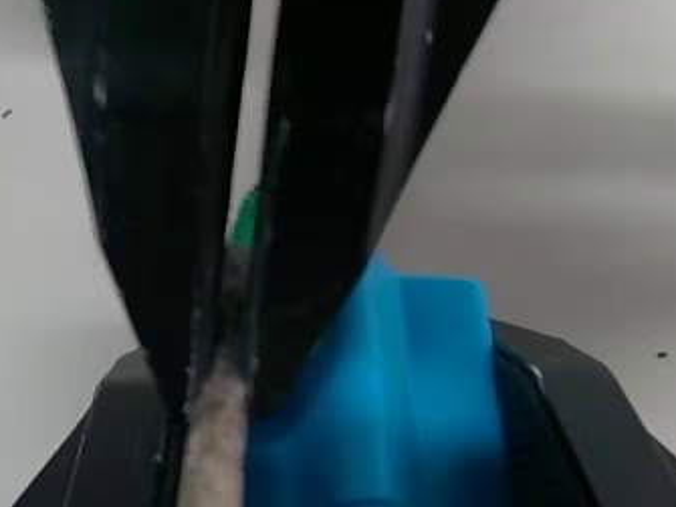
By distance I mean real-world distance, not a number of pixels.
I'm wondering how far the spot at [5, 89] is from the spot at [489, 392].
8.6 cm

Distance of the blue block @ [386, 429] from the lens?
7.2 cm

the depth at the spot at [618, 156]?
11.9 cm

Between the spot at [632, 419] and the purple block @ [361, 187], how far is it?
no purple block visible

